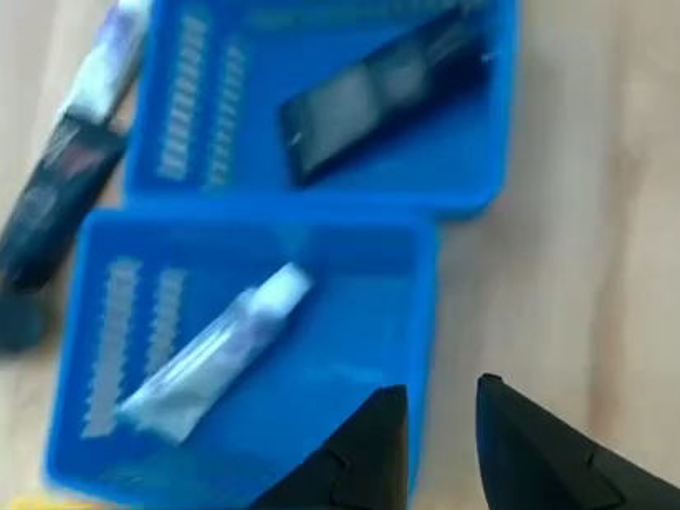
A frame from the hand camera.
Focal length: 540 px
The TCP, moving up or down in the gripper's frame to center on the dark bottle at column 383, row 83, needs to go 65 mm up.
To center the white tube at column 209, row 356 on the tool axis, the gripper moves 86 mm to the left and 44 mm down.
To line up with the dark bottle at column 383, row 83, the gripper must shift left.
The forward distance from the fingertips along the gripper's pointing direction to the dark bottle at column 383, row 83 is 141 mm.
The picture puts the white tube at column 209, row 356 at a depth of 229 mm.
